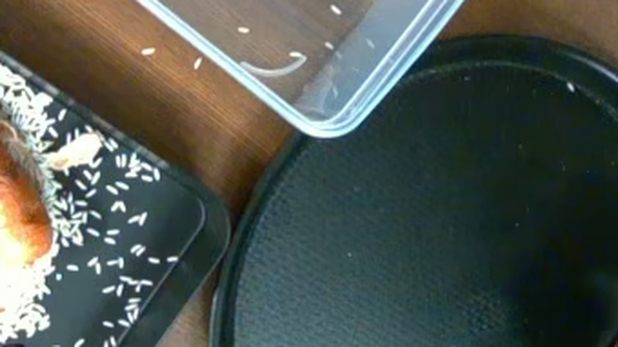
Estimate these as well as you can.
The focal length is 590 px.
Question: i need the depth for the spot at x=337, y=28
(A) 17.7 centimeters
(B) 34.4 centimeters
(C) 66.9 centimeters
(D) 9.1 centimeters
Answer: (B)

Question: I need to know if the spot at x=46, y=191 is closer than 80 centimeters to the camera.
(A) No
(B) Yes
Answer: (B)

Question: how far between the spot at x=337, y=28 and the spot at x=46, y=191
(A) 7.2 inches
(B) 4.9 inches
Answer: (A)

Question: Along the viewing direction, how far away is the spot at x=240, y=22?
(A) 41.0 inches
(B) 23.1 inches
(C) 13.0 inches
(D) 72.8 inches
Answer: (C)

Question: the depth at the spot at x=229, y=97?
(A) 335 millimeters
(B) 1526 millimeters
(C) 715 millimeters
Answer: (A)

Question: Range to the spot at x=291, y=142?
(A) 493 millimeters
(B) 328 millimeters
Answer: (B)

